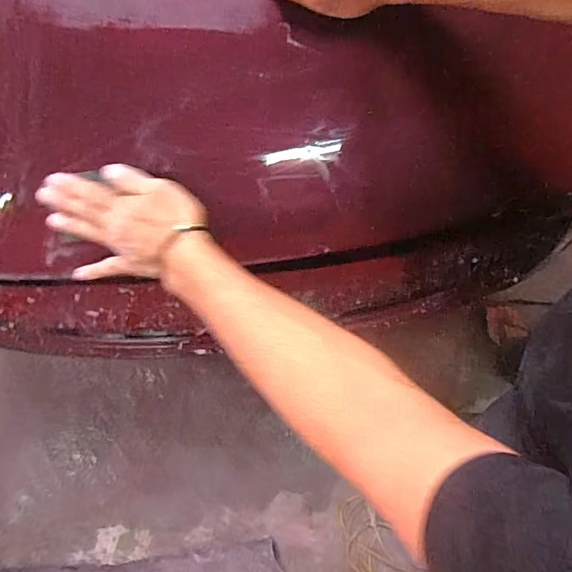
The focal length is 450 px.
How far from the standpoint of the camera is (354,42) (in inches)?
17.42

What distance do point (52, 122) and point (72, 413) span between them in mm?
1018

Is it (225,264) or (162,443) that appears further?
(162,443)

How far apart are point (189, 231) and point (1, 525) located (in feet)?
3.73

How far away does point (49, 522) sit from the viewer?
1.20 metres

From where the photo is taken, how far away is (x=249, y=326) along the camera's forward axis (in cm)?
34.2

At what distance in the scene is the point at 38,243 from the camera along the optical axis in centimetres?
50.1

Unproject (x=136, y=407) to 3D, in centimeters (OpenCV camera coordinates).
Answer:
(-40.5, 31.6, 128.1)

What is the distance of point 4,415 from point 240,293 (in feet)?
3.87

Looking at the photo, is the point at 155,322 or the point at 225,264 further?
the point at 155,322

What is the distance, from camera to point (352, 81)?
0.47 metres

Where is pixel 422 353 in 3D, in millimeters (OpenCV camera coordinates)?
(402, 186, 1345)

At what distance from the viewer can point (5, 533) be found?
3.823ft

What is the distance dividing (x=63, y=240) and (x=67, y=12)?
0.769 ft

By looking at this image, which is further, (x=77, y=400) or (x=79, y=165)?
(x=77, y=400)

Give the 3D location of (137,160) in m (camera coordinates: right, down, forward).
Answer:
(-0.160, -0.138, 0.473)

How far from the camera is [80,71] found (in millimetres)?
442

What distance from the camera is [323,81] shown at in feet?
1.52

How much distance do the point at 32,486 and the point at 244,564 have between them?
0.56m

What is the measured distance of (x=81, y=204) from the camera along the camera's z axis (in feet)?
1.54

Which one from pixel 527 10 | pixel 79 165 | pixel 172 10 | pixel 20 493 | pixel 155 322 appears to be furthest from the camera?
pixel 20 493

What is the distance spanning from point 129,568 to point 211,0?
4.216ft

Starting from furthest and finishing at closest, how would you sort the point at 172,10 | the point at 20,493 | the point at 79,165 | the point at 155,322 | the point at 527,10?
the point at 20,493 → the point at 155,322 → the point at 79,165 → the point at 172,10 → the point at 527,10
